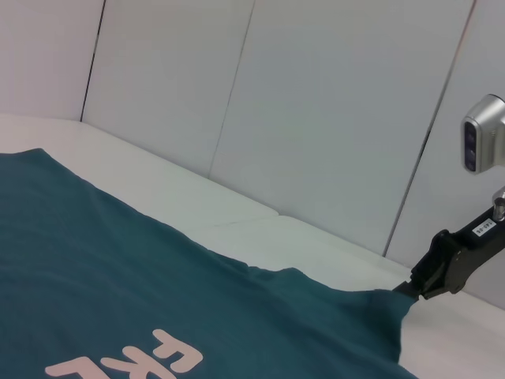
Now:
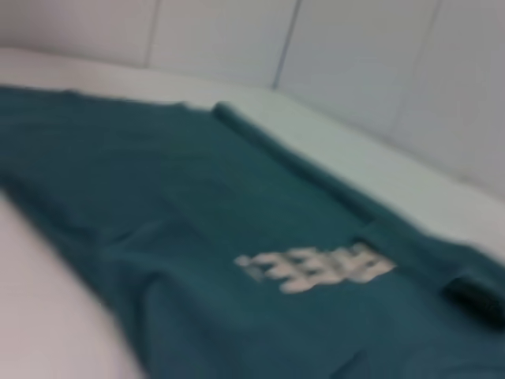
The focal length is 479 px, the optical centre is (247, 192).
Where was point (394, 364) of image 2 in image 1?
out of view
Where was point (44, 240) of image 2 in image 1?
out of view
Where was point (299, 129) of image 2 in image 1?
[104, 169]
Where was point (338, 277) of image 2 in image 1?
out of view
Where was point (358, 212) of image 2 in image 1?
[167, 274]
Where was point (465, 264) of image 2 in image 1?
[291, 324]
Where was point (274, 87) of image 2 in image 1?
[81, 120]
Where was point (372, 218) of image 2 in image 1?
[185, 280]
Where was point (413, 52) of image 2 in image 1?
[222, 82]
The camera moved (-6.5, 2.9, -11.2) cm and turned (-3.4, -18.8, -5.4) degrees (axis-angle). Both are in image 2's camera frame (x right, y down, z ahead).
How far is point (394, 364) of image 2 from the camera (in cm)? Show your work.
Same point in image 1: out of view, so can't triangulate
Depth by eye ≈ 33.9 cm
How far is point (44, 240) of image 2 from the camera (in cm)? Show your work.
Same point in image 1: out of view, so can't triangulate
Depth by eye ≈ 36.5 cm
